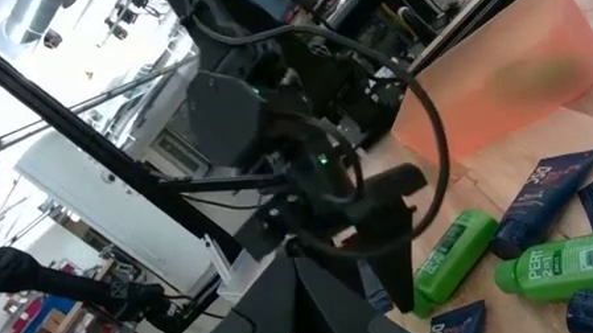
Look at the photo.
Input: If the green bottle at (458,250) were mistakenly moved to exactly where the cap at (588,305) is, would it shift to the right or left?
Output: right
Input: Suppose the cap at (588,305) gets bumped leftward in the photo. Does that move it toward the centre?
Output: yes
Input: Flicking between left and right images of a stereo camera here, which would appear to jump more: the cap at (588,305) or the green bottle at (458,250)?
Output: the cap
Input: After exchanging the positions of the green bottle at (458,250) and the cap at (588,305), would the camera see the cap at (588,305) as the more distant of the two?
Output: yes
